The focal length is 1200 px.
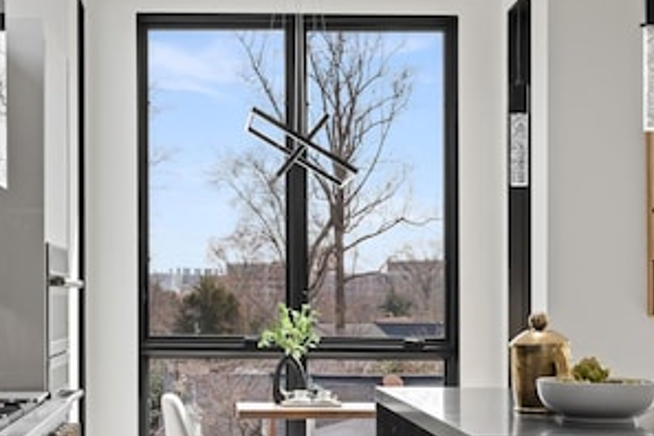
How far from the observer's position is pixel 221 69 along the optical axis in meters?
6.53

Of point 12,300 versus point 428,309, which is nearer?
point 12,300

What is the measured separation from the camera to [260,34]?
655 centimetres

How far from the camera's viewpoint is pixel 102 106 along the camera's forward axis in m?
6.31

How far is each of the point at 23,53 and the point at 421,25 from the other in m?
2.69

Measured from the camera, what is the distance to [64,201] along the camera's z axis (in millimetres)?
4986

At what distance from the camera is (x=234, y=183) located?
648 cm

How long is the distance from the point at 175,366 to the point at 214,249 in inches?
26.1

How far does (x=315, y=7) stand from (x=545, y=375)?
3.64 meters

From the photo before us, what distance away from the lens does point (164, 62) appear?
6482 millimetres

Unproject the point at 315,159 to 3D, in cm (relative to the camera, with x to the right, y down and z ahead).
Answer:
(-6, -31, 647)

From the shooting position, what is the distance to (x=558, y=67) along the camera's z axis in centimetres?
568

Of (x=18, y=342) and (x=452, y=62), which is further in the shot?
(x=452, y=62)

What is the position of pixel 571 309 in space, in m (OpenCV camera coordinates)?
(1.12, 0.42, 5.62)

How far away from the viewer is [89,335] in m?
6.18

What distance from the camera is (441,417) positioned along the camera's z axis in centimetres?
307

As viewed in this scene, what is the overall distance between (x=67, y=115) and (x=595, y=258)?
8.15ft

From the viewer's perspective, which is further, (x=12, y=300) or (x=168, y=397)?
(x=168, y=397)

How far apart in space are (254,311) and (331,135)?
1.03 m

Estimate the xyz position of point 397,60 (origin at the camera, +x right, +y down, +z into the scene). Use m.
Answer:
(0.37, -0.85, 6.62)

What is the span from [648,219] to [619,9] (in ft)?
3.18
